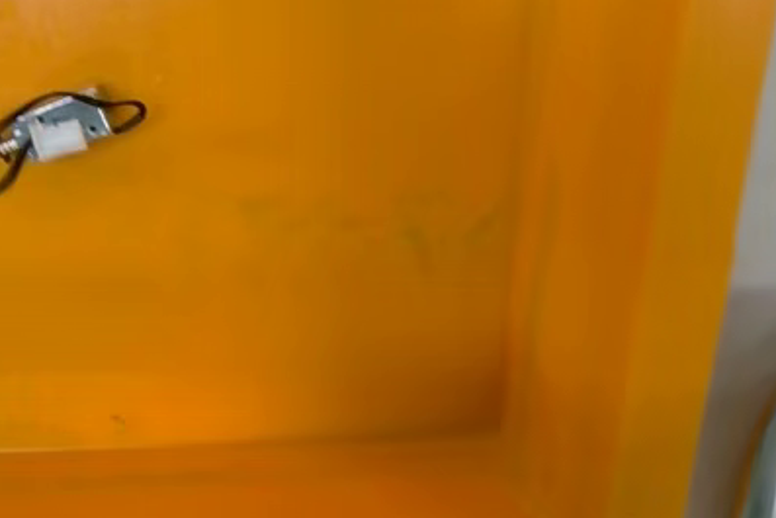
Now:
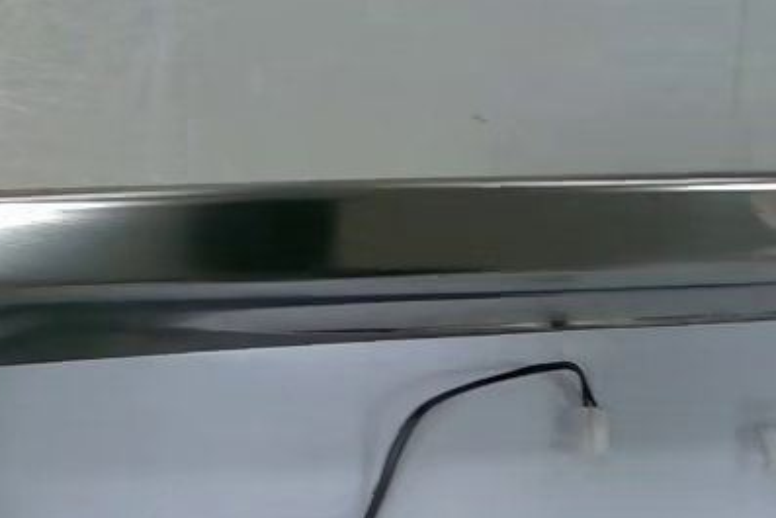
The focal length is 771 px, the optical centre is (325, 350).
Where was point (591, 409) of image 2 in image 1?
out of view
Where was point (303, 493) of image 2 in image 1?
out of view
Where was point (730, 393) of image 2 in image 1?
out of view
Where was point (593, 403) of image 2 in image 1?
out of view
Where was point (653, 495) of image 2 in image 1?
out of view
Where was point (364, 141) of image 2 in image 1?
out of view
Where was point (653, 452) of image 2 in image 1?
out of view
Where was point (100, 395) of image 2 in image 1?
out of view
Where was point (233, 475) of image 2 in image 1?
out of view
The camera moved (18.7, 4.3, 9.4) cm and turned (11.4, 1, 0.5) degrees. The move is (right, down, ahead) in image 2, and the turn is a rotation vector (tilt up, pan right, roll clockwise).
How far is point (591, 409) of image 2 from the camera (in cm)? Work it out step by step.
Match in image 1: out of view, so can't triangulate
Estimated depth: about 13.5 cm
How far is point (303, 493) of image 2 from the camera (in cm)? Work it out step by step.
Match in image 1: out of view, so can't triangulate
Estimated depth: about 13.3 cm
